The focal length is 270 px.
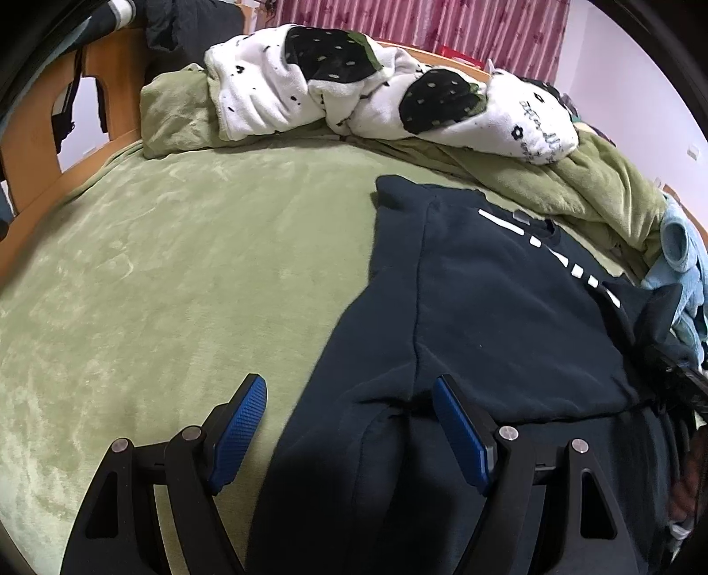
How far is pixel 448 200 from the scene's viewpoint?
0.319 meters

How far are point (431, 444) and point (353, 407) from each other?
53mm

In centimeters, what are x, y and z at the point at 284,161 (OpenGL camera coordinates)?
(-9.7, 21.9, -35.7)

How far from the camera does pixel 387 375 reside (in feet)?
0.443

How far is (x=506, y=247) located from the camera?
23.1 cm

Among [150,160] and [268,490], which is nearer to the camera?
[268,490]

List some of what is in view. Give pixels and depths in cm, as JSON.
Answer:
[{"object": "green bed cover", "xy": [199, 274], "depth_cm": 19.5}, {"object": "dark navy sweatshirt", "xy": [508, 309], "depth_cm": 20.1}]

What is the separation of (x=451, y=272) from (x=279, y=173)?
0.862 ft

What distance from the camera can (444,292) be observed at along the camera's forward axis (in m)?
0.184

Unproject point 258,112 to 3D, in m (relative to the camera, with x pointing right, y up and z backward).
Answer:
(-0.145, 0.310, -0.332)

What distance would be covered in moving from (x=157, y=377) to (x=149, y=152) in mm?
470

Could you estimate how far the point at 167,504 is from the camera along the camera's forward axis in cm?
9.1

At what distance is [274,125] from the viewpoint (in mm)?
362

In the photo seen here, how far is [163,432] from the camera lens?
117mm

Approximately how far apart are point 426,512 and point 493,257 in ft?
0.689

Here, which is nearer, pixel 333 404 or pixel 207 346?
pixel 333 404

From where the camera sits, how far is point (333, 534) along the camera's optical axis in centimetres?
9.0

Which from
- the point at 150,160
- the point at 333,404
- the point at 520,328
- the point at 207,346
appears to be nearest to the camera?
the point at 333,404
